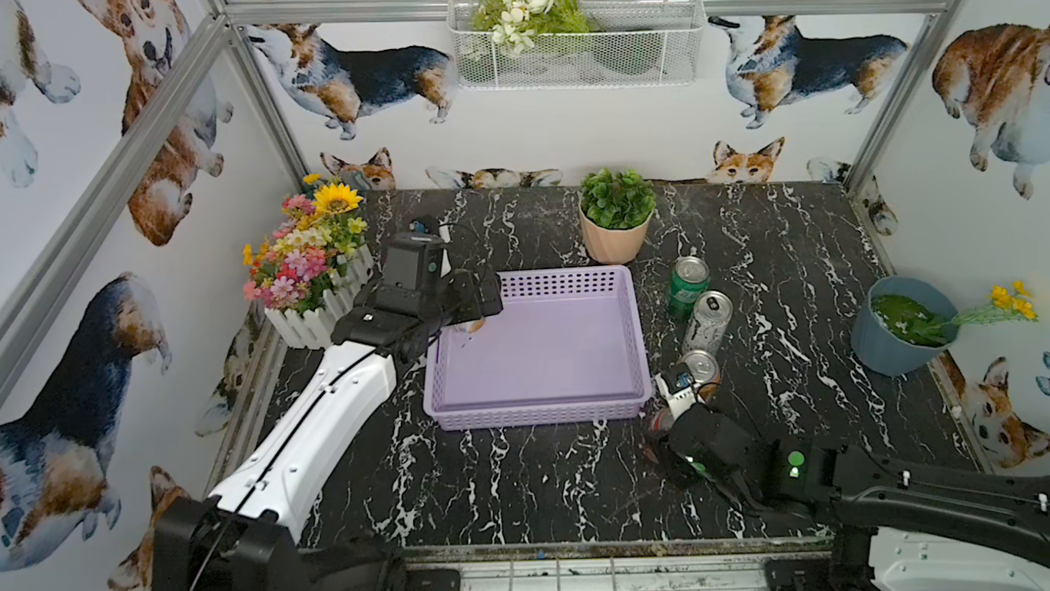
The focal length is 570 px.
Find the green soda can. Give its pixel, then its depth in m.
(690, 277), 0.962 m
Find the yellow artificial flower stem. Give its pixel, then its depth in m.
(1003, 306), 0.829 m
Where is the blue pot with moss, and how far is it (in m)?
(905, 324), 0.928 m
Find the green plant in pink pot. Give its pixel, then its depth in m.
(616, 208), 1.019 m
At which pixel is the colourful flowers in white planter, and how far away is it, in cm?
(315, 255), 90.1 cm
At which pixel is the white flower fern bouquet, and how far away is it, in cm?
(528, 0), 79.3 cm
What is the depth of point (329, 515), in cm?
82.8
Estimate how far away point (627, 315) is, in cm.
94.7
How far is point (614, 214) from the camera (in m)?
1.02
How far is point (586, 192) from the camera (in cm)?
103.9
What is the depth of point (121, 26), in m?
0.73
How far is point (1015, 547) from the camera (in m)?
0.47
